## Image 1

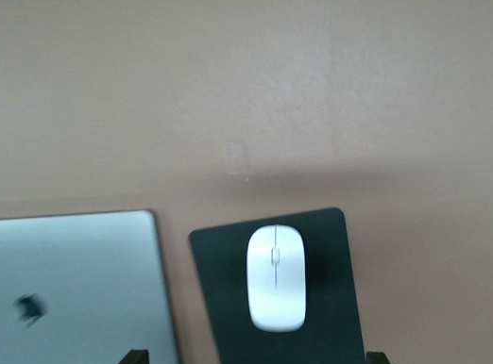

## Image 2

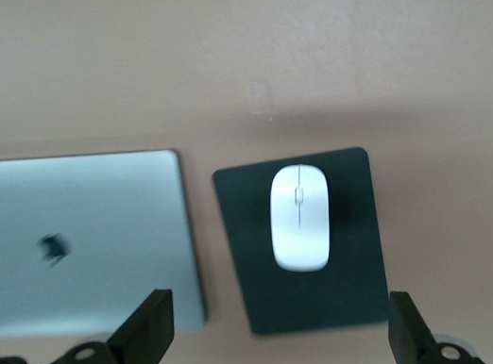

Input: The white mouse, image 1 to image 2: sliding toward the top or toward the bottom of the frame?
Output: toward the top
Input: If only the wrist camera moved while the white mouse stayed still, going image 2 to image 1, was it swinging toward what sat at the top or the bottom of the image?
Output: the top
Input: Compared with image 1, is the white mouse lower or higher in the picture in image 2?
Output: higher
